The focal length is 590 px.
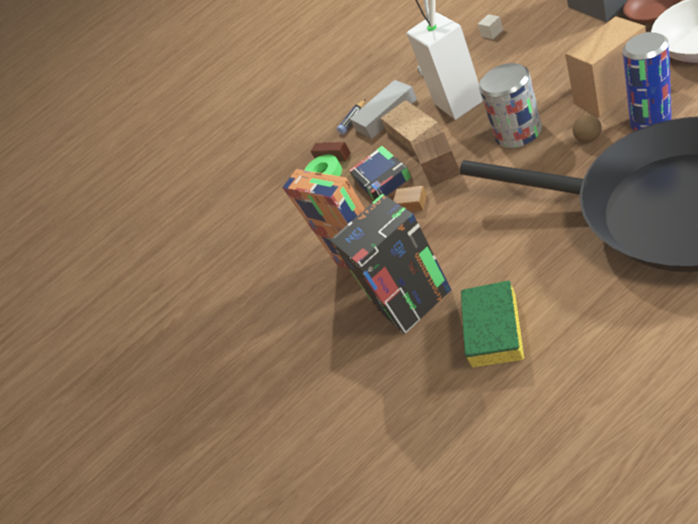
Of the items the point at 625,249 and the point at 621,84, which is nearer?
the point at 625,249

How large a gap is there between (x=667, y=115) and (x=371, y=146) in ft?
1.583

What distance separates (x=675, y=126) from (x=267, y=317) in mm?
634

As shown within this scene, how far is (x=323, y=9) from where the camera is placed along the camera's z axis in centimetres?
152.9

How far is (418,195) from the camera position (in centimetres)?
92.1

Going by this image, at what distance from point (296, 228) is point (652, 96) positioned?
577 millimetres

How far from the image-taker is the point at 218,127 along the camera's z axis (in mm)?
1374

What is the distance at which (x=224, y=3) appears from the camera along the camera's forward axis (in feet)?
6.095

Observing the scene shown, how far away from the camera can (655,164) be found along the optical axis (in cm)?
79.2

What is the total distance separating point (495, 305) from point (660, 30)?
1.773 feet

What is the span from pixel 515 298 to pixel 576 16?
0.615 m

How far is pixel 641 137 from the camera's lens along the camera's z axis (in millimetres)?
788

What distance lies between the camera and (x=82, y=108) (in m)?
1.809

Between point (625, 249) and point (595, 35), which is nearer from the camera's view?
point (625, 249)

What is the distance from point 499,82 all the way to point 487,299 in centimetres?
33.9

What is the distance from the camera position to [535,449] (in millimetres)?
636

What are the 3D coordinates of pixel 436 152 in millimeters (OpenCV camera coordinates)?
(137, -170, 919)

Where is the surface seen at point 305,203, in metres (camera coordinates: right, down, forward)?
(-0.059, -0.080, 0.809)

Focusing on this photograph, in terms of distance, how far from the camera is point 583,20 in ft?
3.453

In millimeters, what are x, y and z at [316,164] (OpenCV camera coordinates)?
(-60, -179, 1090)
